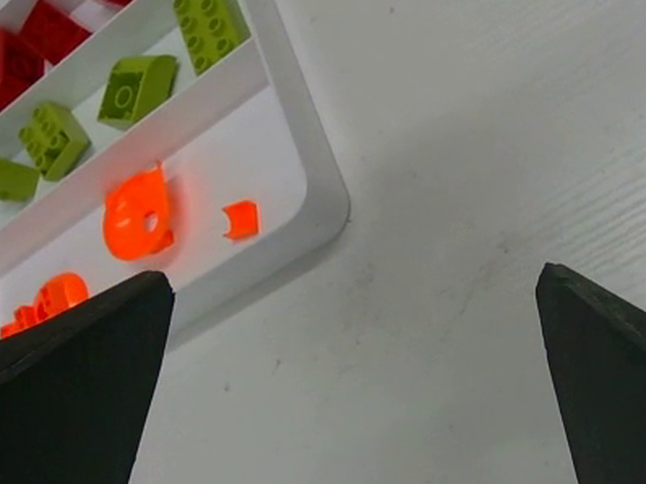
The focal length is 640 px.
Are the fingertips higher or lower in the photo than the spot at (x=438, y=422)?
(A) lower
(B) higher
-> B
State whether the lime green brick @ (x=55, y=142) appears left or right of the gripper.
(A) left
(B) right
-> A
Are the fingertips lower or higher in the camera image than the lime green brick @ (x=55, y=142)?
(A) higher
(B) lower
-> B
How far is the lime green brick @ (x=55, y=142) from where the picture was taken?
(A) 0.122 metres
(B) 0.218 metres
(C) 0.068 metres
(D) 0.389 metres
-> D
